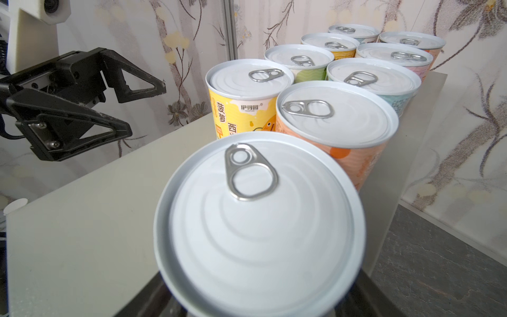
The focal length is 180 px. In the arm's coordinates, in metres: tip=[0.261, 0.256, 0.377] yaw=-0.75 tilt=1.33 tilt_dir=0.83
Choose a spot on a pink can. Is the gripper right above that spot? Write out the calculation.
Pink can: at (261, 219)
Spot straight below the gripper: (258, 254)
Offset right in the image ~ 0.002 m
Offset up in the image ~ -0.005 m, ignoring height (the point only appears above the landing spot because of the viewpoint)
Image right, in the arm's axes = (cos(yaw), sin(yaw)) = (cos(-0.75), sin(-0.75)) = (0.732, -0.682)
Image up, in the arm's axes = (-sin(yaw), cos(yaw)) = (0.682, 0.732)
Move = offset right * image right + offset up * image up = 0.002 * (0.732, -0.682) + (-0.005) * (0.682, 0.732) = (-0.002, -0.005) m
New position = tip + move = (0.261, 0.256) + (-0.002, -0.005) = (0.259, 0.251) m
Distance to move = sqrt((-0.002)**2 + (-0.005)**2) = 0.005 m
Lined up (within 0.02 m)? 0.005 < 0.02, so yes
